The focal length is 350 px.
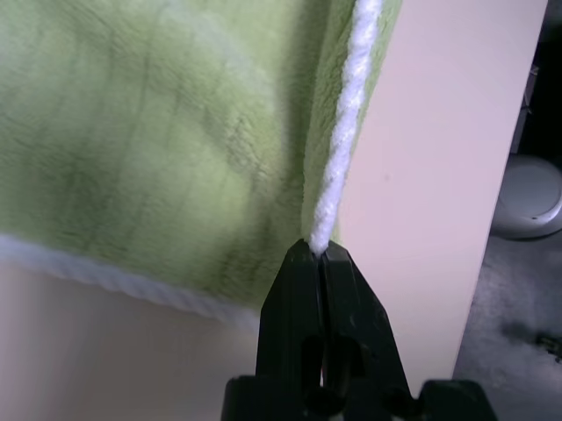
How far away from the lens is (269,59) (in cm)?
13.7

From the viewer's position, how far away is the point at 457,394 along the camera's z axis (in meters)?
0.06

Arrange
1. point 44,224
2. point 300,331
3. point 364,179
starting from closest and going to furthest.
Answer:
point 300,331
point 44,224
point 364,179

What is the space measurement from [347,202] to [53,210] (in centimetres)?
12.1

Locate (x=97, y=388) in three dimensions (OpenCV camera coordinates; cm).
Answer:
(-7.5, 7.1, 13.9)

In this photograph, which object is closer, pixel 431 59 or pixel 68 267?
pixel 68 267

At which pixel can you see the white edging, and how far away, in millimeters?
[347,132], 109 millimeters

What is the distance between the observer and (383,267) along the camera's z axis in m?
0.18

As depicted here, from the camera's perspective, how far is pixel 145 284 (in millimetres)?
132

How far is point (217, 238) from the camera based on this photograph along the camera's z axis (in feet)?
0.45

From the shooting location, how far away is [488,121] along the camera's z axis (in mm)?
187

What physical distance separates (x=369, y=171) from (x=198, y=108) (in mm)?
86

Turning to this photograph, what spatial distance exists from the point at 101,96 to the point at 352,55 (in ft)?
0.30

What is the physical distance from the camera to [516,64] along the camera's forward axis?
0.19 meters

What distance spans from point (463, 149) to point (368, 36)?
10.5 centimetres

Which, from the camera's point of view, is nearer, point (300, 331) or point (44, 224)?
point (300, 331)

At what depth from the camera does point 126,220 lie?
126 millimetres

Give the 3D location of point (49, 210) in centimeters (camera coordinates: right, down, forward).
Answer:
(-7.8, -0.1, 11.6)
